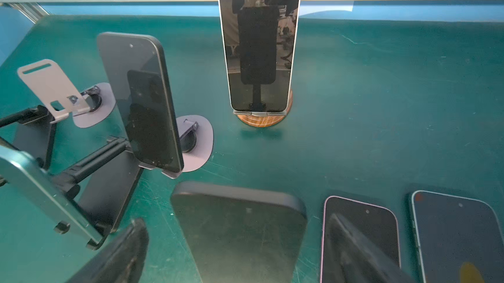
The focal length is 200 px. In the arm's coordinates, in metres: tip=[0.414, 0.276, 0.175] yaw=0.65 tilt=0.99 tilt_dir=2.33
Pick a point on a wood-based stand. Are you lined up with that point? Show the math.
Wood-based stand: pixel (265, 121)
Spot straight below the gripper: (234, 226)
Offset right in the image ≈ 0.025 m
Offset up in the image ≈ 0.127 m
Image right, in the arm's axes = (cos(yaw), sin(yaw)) = (cos(0.65), sin(0.65)) = (0.796, 0.605)
Image up, in the arm's axes = (-sin(yaw), cos(yaw)) = (-0.605, 0.796)
Move = offset right × image right + offset up × image up = 0.025 × (0.796, 0.605) + 0.127 × (-0.605, 0.796) = (-0.057, 0.116) m
Goal = tip + move = (0.414, 0.276) + (-0.057, 0.116) = (0.357, 0.392) m
Distance to move = √((-0.057)² + 0.116²) = 0.129 m
Lined up (within 0.02 m)? 0.129 ≥ 0.02, so no
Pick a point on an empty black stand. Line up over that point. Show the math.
Empty black stand: pixel (240, 244)
Spot straight below the gripper: (234, 226)
Offset right in the image ≈ 0.000 m
Offset up in the image ≈ -0.009 m
Image right, in the arm's axes = (cos(yaw), sin(yaw)) = (cos(0.65), sin(0.65)) = (0.796, 0.605)
Image up, in the arm's axes = (-sin(yaw), cos(yaw)) = (-0.605, 0.796)
Move = offset right × image right + offset up × image up = 0.000 × (0.796, 0.605) + (-0.009) × (-0.605, 0.796) = (0.005, -0.007) m
Goal = tip + move = (0.414, 0.276) + (0.005, -0.007) = (0.419, 0.269) m
Distance to move = √(0.005² + (-0.007)²) = 0.009 m
Lined up before moving (within 0.02 m)? 0.009 < 0.02, so yes
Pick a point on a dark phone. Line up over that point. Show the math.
Dark phone: pixel (146, 99)
Spot straight below the gripper: (234, 226)
Offset right in the image ≈ -0.091 m
Offset up in the image ≈ 0.105 m
Image right, in the arm's axes = (cos(yaw), sin(yaw)) = (cos(0.65), sin(0.65)) = (0.796, 0.605)
Image up, in the arm's axes = (-sin(yaw), cos(yaw)) = (-0.605, 0.796)
Move = offset right × image right + offset up × image up = -0.091 × (0.796, 0.605) + 0.105 × (-0.605, 0.796) = (-0.136, 0.029) m
Goal = tip + move = (0.414, 0.276) + (-0.136, 0.029) = (0.278, 0.305) m
Distance to move = √((-0.136)² + 0.029²) = 0.139 m
Lined up before moving (within 0.02 m)? 0.139 ≥ 0.02, so no
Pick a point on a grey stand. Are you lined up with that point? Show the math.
Grey stand: pixel (194, 144)
Spot straight below the gripper: (234, 226)
Offset right in the image ≈ -0.080 m
Offset up in the image ≈ 0.103 m
Image right, in the arm's axes = (cos(yaw), sin(yaw)) = (cos(0.65), sin(0.65)) = (0.796, 0.605)
Image up, in the arm's axes = (-sin(yaw), cos(yaw)) = (-0.605, 0.796)
Move = offset right × image right + offset up × image up = -0.080 × (0.796, 0.605) + 0.103 × (-0.605, 0.796) = (-0.126, 0.034) m
Goal = tip + move = (0.414, 0.276) + (-0.126, 0.034) = (0.288, 0.310) m
Distance to move = √((-0.126)² + 0.034²) = 0.131 m
Lined up (within 0.02 m)? 0.131 ≥ 0.02, so no
